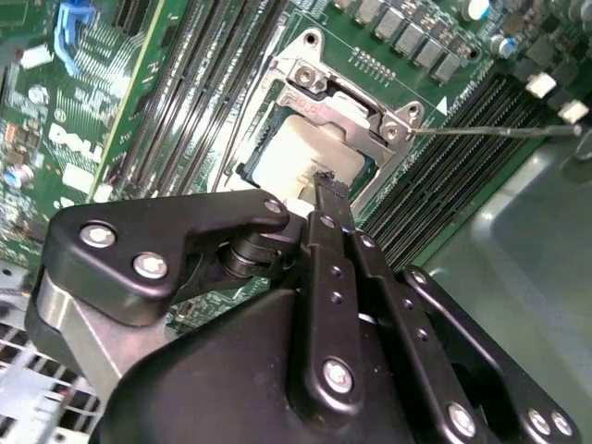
Measured from the camera, the spot at pixel column 215, row 78 is 0.158 meters away.
Looking through the camera, the spot at pixel column 342, row 429 is about 0.062 meters away.
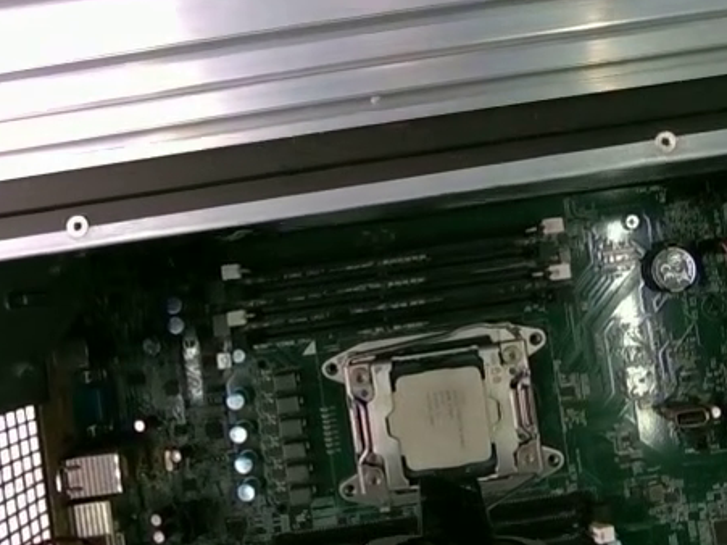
Measured from the camera, the spot at pixel column 400, row 345 is 0.292 meters away.
Looking through the camera, the spot at pixel column 316, row 426 is about 0.296 meters away.
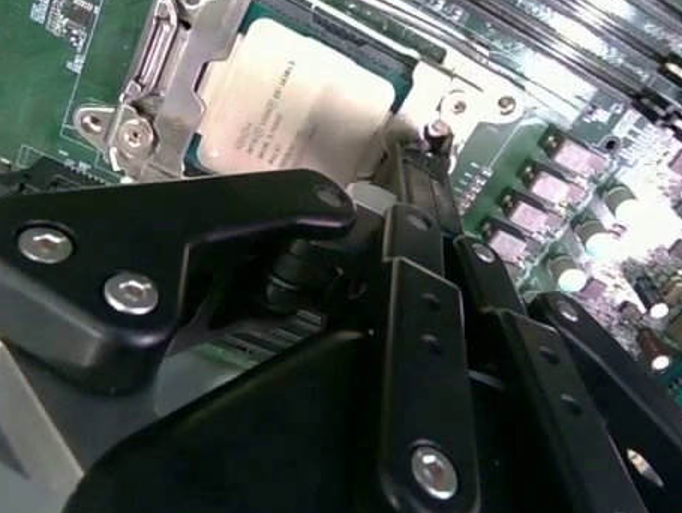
Measured from the camera, the spot at pixel column 227, row 53 is 0.140 meters away.
Looking through the camera, the spot at pixel column 600, row 491 is about 0.073 meters away.
